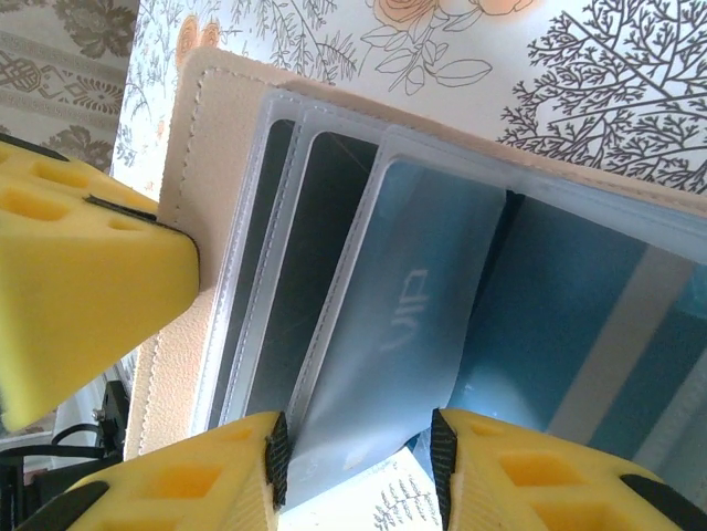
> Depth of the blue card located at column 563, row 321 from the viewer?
The camera is 10.1 cm from the blue card located at column 563, row 321.
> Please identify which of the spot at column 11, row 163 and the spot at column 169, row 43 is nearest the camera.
the spot at column 11, row 163
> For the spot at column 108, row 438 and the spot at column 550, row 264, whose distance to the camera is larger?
The farther one is the spot at column 108, row 438.
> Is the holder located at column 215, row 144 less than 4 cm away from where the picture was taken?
No
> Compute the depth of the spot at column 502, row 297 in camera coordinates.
Looks like 11.1 cm.
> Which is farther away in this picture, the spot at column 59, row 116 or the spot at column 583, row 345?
I think the spot at column 59, row 116.
